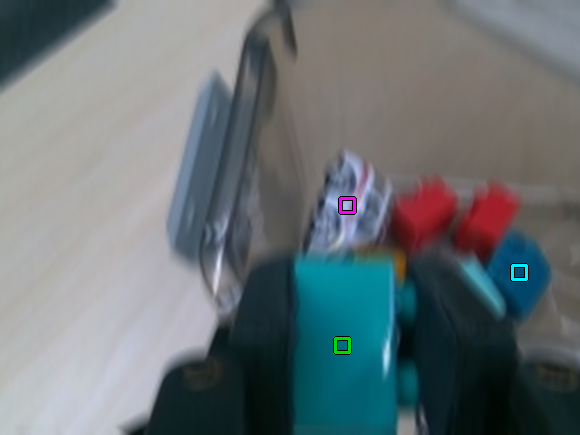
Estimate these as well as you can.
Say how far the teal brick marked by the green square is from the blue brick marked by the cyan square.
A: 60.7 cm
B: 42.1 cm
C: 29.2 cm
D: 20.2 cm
D
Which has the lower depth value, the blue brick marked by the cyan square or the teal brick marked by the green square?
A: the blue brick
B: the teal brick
B
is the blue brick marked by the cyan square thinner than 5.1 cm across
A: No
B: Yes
B
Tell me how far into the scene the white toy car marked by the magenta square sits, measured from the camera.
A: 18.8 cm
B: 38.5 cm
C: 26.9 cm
C
